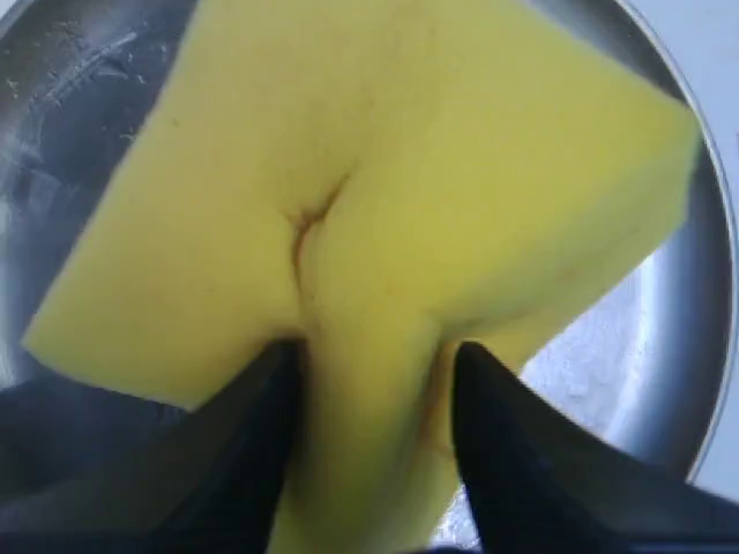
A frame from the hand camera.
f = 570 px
Prompt: Give me the depth of pixel (77,67). In centimetres, please.
Response: The z-distance from the camera to pixel (77,67) is 18.7cm.

Prompt: How far apart, point to point, are pixel (101,443) and pixel (31,80)? In centimetres, please.
Response: The distance from pixel (101,443) to pixel (31,80) is 11.9cm.

Prompt: For this image, is pixel (696,61) less than 50cm away from the camera?
Response: yes

Prompt: From where this photo was taken, how far away is pixel (719,267)? In centimetres, please.
Response: The camera's distance to pixel (719,267) comes out to 20.2cm.

Prompt: How far into the scene is pixel (35,174), counting from the camera? In centimetres, please.
Response: The camera's distance to pixel (35,174) comes out to 18.7cm.

Prompt: Say the depth of pixel (31,80). In centimetres, please.
Response: Pixel (31,80) has a depth from the camera of 18.4cm.

